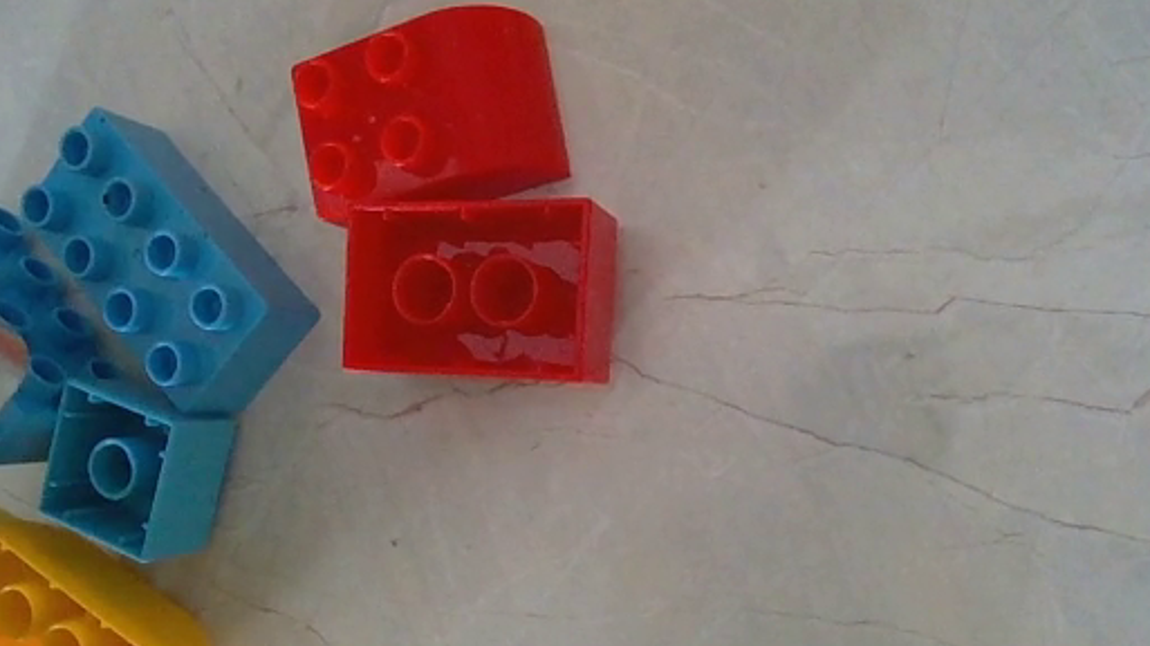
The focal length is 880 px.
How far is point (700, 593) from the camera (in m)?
0.172
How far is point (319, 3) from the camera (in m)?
0.192
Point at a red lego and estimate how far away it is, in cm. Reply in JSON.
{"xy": [438, 108], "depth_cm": 16.2}
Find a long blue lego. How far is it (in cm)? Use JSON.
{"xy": [178, 277], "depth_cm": 18.2}
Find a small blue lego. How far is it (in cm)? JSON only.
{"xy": [133, 467], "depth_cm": 18.7}
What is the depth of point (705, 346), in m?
0.169
